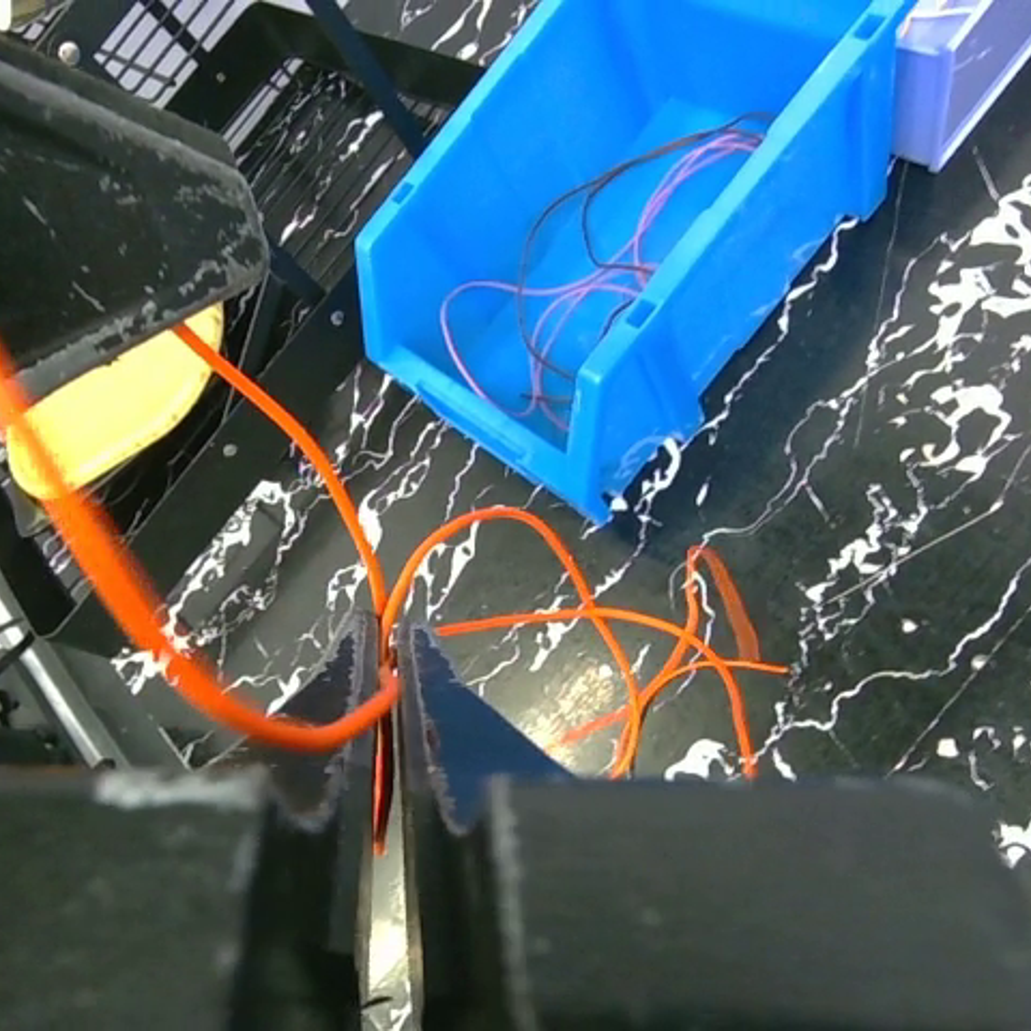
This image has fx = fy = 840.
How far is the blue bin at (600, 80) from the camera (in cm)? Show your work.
Physical size: about 17.1 cm
Edges: (497, 65), (782, 293)
Size in the image = sqrt((782 - 497)^2 + (293 - 65)^2) = 365 px
Depth = focal length * physical size / size in the image = 840 * 17.1 / 365 = 39.4 cm
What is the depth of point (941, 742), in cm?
32.3
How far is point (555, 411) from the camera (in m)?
0.441
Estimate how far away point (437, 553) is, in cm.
45.4
